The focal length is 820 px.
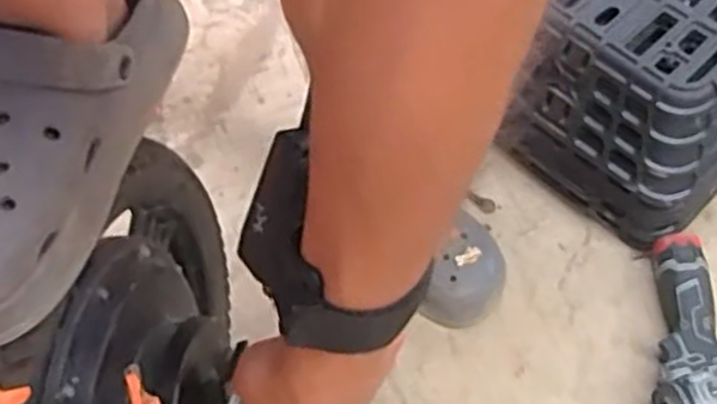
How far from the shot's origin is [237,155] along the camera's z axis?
38.39 inches

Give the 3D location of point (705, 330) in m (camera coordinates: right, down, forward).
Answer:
(0.342, 0.126, 0.768)

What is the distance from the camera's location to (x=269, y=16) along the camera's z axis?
1.096 m

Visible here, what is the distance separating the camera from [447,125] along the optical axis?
0.243 m

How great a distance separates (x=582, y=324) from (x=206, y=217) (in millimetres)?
393

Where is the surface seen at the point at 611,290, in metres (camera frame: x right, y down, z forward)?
(0.269, 0.094, 0.845)

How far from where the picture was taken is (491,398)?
80.3cm

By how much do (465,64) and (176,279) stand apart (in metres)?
0.469

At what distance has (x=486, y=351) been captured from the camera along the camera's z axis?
0.834m

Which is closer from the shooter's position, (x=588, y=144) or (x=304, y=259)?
(x=304, y=259)

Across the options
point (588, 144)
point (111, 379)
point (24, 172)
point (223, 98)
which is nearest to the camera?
point (24, 172)

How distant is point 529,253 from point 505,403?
178mm

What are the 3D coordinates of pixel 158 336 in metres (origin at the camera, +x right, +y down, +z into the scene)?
(-0.140, 0.096, 0.607)

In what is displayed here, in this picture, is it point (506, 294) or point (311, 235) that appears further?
point (506, 294)

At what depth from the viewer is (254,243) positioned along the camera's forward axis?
0.379m

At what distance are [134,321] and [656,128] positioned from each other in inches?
18.72

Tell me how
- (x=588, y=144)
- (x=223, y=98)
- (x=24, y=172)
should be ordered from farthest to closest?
(x=223, y=98) > (x=588, y=144) > (x=24, y=172)

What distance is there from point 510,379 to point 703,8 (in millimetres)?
411

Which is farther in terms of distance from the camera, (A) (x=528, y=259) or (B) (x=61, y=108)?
(A) (x=528, y=259)

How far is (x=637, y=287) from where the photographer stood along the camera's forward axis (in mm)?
843

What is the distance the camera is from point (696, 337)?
2.502 feet

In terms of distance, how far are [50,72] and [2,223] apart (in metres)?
0.081

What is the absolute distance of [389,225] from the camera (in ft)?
0.881
